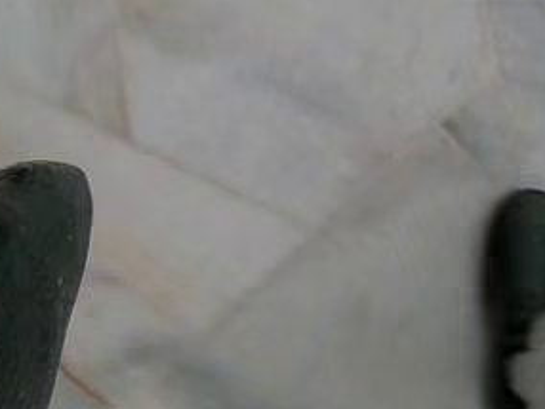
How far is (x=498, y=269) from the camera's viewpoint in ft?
2.014

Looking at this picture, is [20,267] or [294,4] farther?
[294,4]

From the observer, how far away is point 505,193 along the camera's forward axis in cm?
62.6

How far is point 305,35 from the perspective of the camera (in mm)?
660

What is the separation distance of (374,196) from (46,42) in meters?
0.340

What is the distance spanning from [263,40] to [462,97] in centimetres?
17.8

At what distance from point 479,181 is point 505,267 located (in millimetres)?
73

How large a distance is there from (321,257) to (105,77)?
0.255 m

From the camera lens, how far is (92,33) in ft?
2.309

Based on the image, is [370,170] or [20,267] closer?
[20,267]

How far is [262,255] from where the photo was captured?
662 millimetres

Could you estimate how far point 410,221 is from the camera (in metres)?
0.641

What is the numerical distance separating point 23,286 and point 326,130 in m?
0.587

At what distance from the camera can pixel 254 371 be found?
0.660 m

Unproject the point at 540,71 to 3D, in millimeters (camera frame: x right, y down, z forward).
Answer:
(222, -110, 624)

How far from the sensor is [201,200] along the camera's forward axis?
67.5cm

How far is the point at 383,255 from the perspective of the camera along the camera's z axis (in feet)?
2.112

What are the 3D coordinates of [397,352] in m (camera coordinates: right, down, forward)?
(0.102, 0.120, 0.639)

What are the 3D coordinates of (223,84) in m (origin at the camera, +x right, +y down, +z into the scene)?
(-0.042, -0.106, 0.674)

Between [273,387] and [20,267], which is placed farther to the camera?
[273,387]

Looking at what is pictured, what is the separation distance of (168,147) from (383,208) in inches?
7.72
